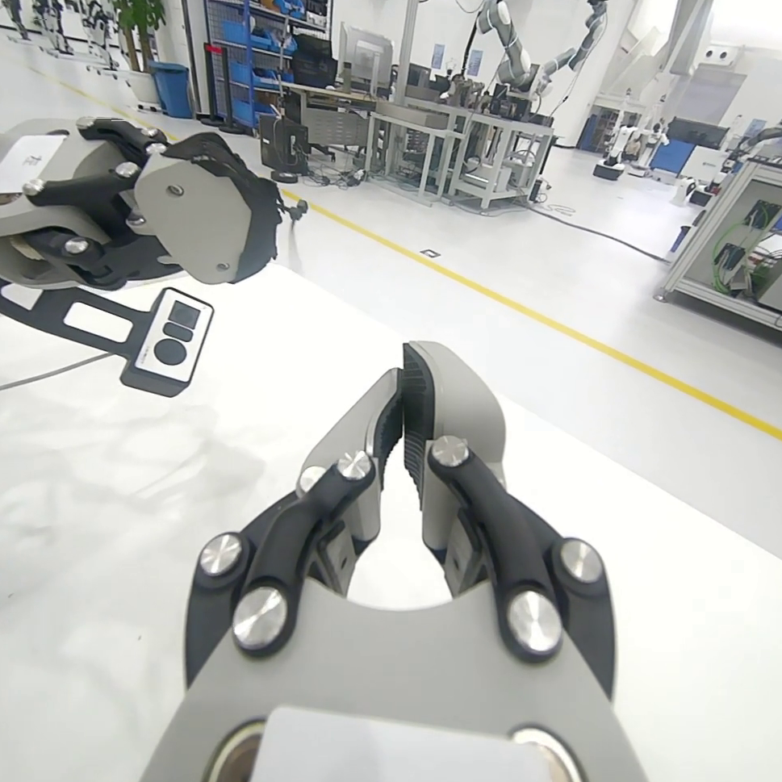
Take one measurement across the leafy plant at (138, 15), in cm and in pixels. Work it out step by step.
Real size ~ 49.5 cm
Opposite edges: (118, 20), (163, 9)
Size in the image = sqrt((163 - 118)**2 + (20 - 9)**2) = 46 px
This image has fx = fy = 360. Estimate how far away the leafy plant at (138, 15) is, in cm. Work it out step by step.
Depth = focal length * real size / size in the image = 360 * 49.5 / 46 = 387.4 cm
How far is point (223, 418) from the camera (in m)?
0.338
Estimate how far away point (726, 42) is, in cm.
444.8
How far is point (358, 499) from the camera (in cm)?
7.9
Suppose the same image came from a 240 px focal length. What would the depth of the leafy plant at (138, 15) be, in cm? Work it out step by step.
Depth = focal length * real size / size in the image = 240 * 49.5 / 46 = 258.3 cm
